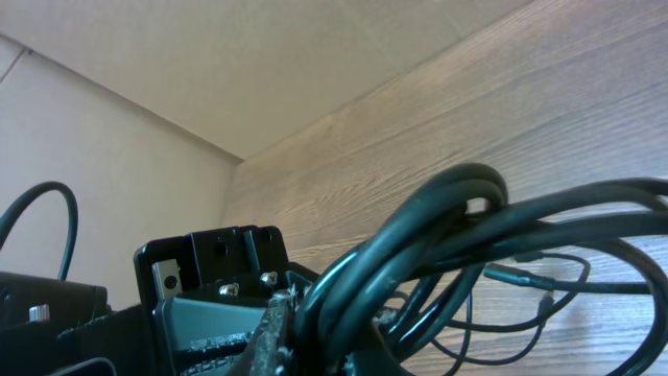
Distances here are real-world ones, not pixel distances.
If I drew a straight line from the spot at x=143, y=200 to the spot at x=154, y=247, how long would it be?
Roughly 1004 mm.
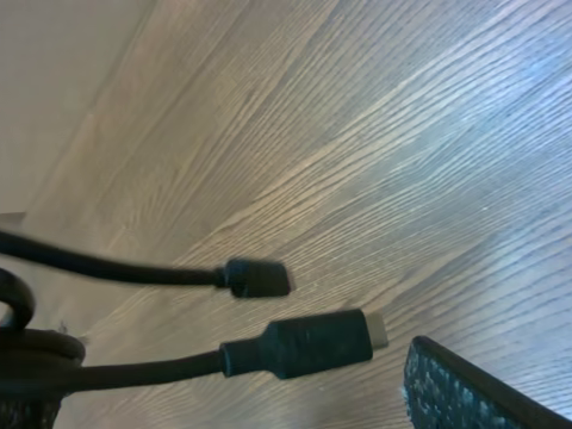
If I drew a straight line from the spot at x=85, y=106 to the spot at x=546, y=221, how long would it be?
Roughly 765 mm.
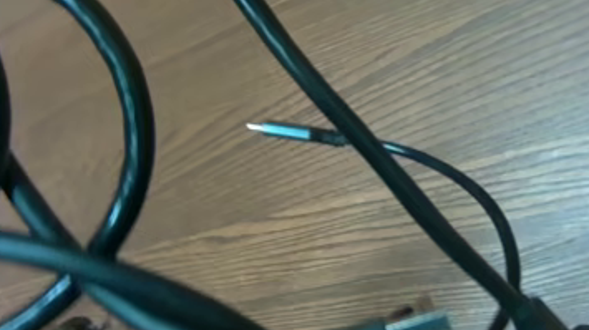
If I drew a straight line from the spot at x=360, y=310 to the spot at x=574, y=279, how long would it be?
Roughly 168 mm.
